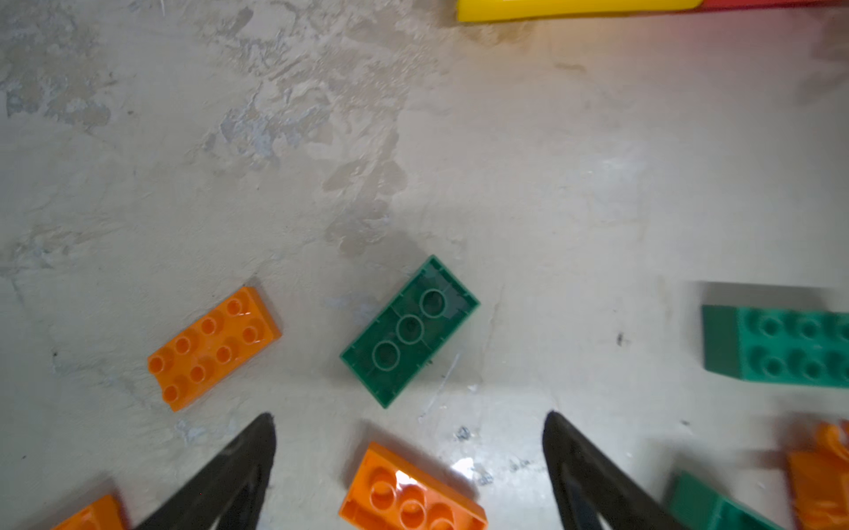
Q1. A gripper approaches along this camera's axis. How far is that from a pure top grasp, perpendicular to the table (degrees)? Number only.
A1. 5

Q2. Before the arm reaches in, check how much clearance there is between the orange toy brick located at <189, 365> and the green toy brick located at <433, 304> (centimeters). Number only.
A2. 4

